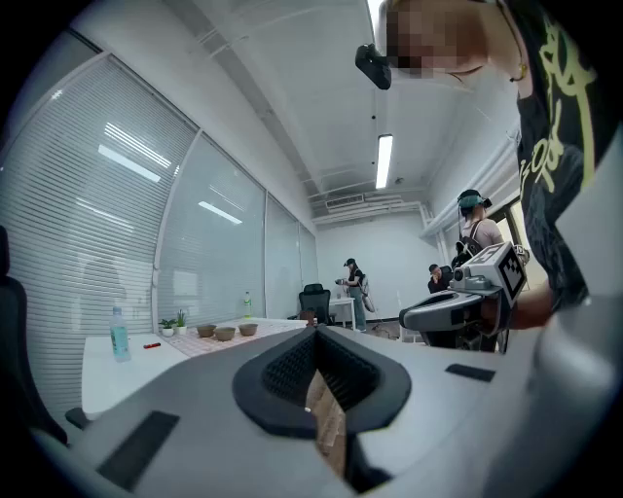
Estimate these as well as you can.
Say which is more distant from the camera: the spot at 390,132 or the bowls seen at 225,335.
spot at 390,132
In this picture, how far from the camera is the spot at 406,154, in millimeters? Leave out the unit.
2315
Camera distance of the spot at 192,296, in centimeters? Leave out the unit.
81
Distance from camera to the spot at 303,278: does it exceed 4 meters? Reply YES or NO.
NO
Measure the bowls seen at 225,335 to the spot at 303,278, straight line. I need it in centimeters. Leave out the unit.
213
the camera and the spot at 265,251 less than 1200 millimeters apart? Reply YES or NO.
NO
